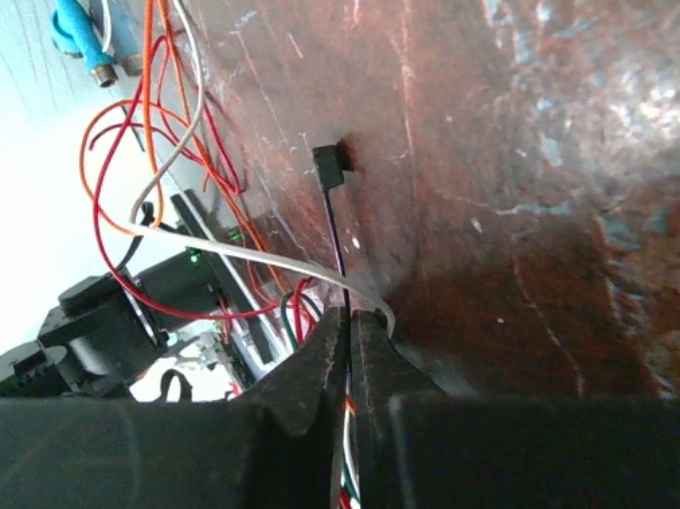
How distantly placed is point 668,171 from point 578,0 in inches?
0.69

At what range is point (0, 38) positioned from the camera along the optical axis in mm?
556

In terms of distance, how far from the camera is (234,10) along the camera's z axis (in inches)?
5.24

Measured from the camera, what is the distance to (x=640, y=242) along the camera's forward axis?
53mm

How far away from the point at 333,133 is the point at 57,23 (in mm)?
508

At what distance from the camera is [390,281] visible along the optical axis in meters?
0.124

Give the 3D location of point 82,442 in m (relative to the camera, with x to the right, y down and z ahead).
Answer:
(-0.016, 0.012, 0.033)

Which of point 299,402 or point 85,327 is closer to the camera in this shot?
point 299,402

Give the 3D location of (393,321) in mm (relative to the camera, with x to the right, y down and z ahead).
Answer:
(13, 17, 133)

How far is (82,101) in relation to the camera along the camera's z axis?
63.1 cm

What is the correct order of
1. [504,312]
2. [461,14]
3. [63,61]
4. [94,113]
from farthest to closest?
1. [94,113]
2. [63,61]
3. [504,312]
4. [461,14]

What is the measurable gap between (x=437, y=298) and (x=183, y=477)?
76 millimetres

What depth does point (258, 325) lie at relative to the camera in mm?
410

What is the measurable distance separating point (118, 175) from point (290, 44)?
0.664 meters

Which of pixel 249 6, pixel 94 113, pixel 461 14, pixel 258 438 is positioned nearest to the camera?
pixel 258 438

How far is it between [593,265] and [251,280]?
29.8 centimetres

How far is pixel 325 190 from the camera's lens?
0.118 meters

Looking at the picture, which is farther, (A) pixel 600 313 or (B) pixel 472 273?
(B) pixel 472 273

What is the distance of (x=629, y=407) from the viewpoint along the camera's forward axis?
3.4 cm

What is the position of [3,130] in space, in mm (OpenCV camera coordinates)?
(-384, -141, 606)

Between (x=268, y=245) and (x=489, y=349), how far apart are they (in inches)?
6.28

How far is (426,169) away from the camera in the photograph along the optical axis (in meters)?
0.085

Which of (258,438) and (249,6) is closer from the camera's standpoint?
(258,438)
